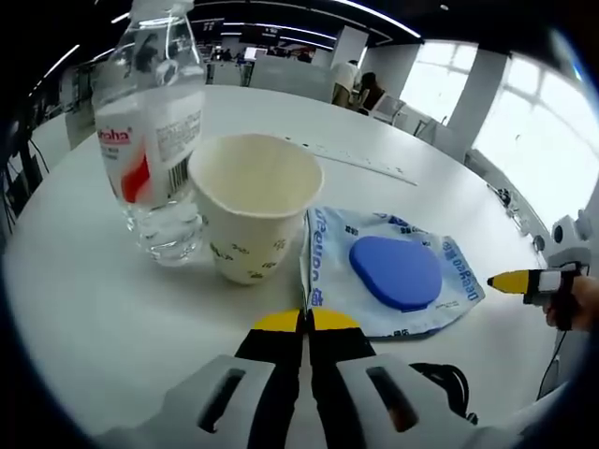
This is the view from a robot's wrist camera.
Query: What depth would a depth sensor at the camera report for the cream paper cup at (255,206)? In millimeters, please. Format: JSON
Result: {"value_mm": 130}
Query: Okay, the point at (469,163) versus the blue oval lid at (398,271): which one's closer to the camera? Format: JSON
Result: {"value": "blue oval lid at (398,271)"}
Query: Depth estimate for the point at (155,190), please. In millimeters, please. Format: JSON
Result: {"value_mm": 70}
